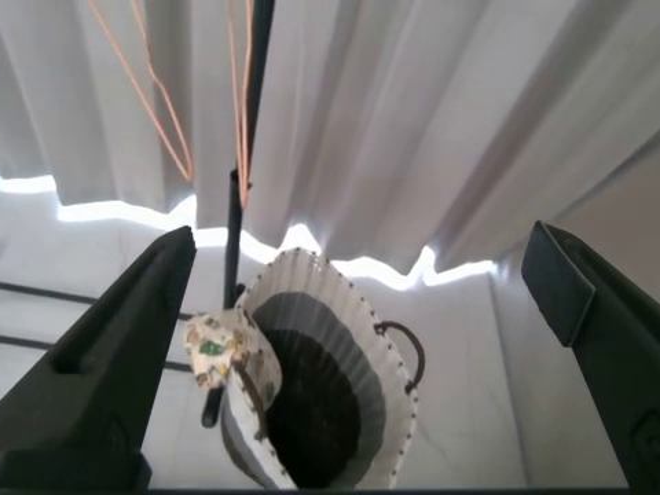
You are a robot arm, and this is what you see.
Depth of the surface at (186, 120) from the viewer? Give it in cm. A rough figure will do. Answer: Roughly 110 centimeters.
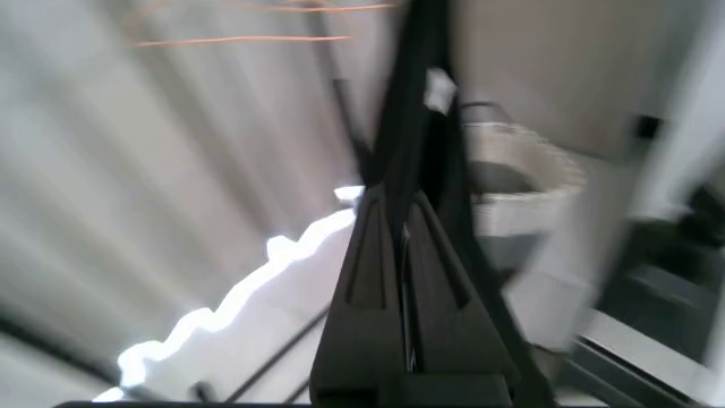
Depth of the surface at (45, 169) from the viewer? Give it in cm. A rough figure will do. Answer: Roughly 88 centimeters.
